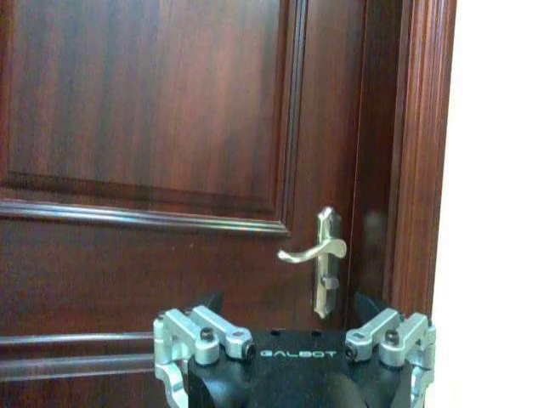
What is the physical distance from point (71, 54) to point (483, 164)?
639 millimetres

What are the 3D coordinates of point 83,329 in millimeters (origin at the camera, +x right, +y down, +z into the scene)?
(-275, 131, 389)

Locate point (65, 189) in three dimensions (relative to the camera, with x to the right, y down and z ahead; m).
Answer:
(-0.291, -0.018, 0.378)

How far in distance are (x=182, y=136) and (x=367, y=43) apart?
0.338 m

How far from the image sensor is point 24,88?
1.184 ft

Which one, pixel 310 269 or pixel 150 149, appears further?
pixel 310 269

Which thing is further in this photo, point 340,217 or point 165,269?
point 340,217

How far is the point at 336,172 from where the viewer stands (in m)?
0.491

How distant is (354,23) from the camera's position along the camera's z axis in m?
0.490

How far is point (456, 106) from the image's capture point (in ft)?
1.447

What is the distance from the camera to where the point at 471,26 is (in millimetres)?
444

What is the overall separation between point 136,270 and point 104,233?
0.059 metres

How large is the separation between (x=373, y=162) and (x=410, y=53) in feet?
0.426

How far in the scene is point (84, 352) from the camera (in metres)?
0.391

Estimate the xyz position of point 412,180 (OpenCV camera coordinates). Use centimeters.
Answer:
(20.0, -2.9, 40.3)

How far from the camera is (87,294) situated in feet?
1.276

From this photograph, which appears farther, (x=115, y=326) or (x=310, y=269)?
(x=310, y=269)

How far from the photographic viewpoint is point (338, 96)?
0.487 meters

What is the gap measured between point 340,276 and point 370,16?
34.5cm

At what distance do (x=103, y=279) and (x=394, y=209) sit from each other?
1.419ft

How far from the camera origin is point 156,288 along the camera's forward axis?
41.5 cm
